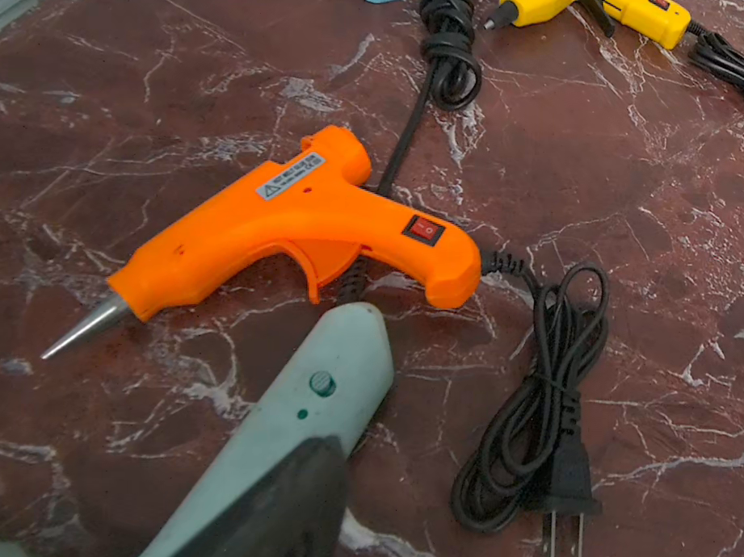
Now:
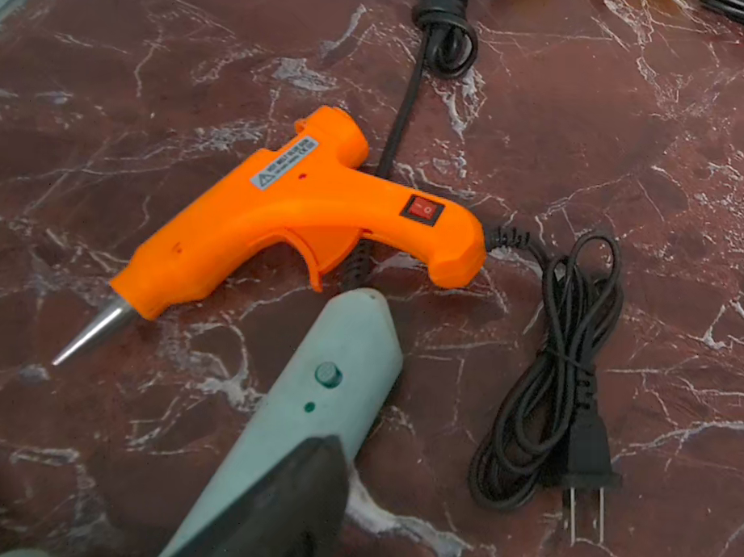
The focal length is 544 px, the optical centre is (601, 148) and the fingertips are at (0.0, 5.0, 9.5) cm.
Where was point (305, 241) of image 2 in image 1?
[306, 253]
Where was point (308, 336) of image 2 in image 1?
[303, 345]
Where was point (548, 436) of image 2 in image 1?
[532, 459]
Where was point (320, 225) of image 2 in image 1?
[321, 238]
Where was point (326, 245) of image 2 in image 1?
[326, 259]
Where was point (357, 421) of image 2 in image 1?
[348, 430]
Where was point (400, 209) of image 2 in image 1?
[402, 228]
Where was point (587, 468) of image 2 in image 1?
[570, 492]
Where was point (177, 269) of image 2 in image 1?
[178, 271]
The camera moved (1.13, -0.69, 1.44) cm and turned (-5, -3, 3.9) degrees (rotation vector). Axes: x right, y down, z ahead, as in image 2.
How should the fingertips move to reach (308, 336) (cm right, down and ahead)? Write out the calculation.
Same point in image 1: (303, 345)
Lens distortion: small
With the camera's turn undone = (303, 345) rotated by (5, 3, -3.9) degrees = (358, 306)
Parallax in x = 358 - 308 = 50 px
Pixels from centre = 358 - 601 = -243 px
Depth = (focal length * move right - pixels from centre * move ahead) / parallax = (544 * 1.13 - (-243) * 1.44) / 50 = (614.72 - (-349.92)) / 50 = 964.64 / 50 = 19.3 cm
Right of the camera ≈ -10.4 cm
Down from the camera ≈ 6.2 cm
Offset = (right, down, depth) - fingertips = (-10.4, 6.2, 19.3) - (0.0, 5.0, 9.5) = (-10.4, 1.2, 9.8) cm
Between the fingers? no
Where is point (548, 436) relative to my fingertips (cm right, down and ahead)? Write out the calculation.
Same point in image 1: (532, 459)
Lens distortion: small
With the camera's turn undone = (532, 459) rotated by (5, 3, -3.9) degrees = (582, 401)
Parallax in y = 401 - 436 = -35 px
Pixels from centre = 401 - 148 = 253 px
Depth = (focal length * move down - pixels from centre * move ahead) / parallax = (544 * (-0.69) - 253 * 1.44) / (-35) = (-375.36 - 364.32) / (-35) = -739.68 / (-35) = 21.1 cm
Right of the camera ≈ -2.0 cm
Down from the camera ≈ 10.5 cm
Offset = (right, down, depth) - fingertips = (-2.0, 10.5, 21.1) - (0.0, 5.0, 9.5) = (-2.0, 5.5, 11.6) cm
Between the fingers? no
